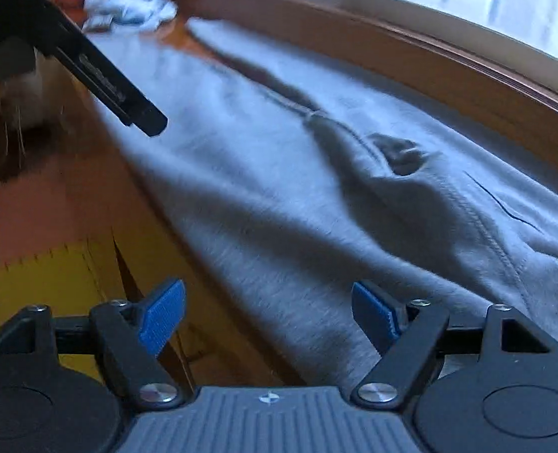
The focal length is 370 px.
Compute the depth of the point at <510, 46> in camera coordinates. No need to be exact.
Somewhere near 0.46 meters.
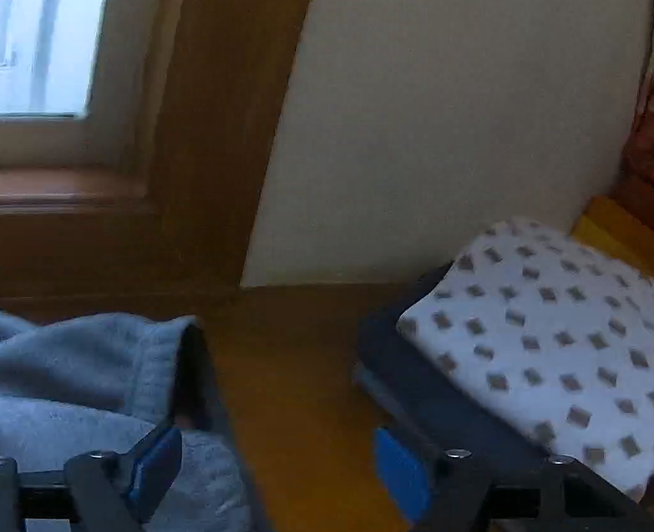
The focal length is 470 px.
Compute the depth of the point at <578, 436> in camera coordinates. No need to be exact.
Somewhere near 0.24 meters.
